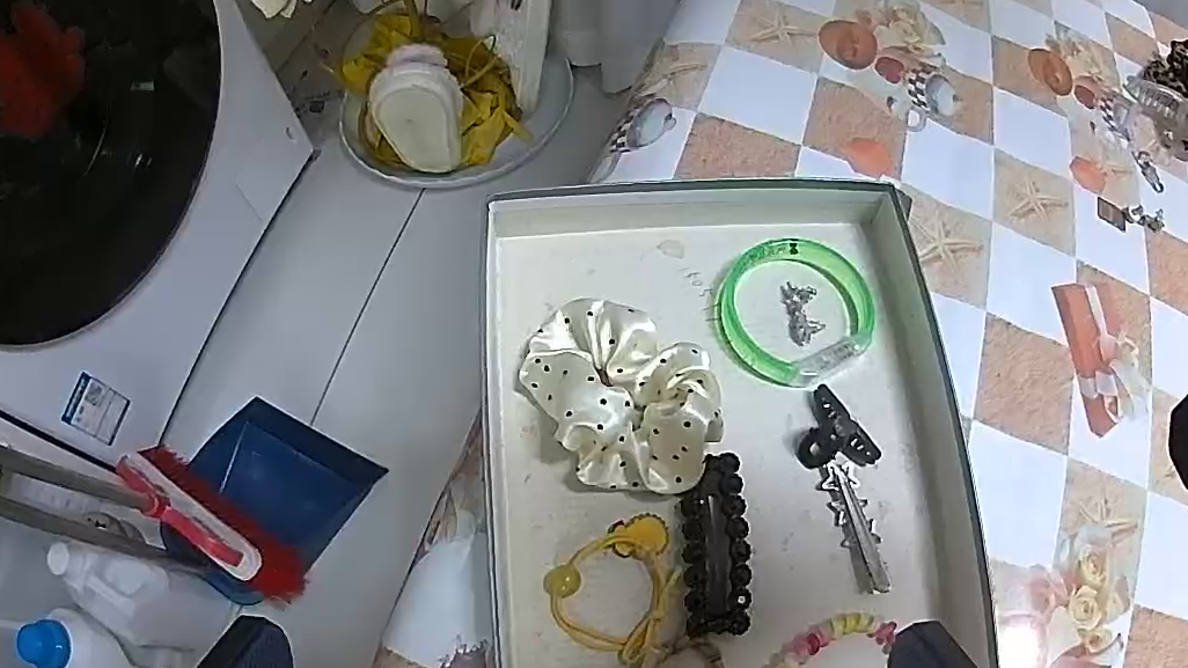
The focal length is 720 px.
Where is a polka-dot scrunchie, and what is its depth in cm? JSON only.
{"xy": [621, 398], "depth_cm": 29.2}
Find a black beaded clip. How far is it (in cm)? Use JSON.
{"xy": [716, 549], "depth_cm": 29.9}
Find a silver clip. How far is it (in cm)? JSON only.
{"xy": [852, 520], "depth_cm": 30.7}
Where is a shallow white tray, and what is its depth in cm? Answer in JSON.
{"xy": [939, 369], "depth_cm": 30.7}
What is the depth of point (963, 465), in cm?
29.0
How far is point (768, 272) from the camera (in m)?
0.352
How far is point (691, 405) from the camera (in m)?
0.298
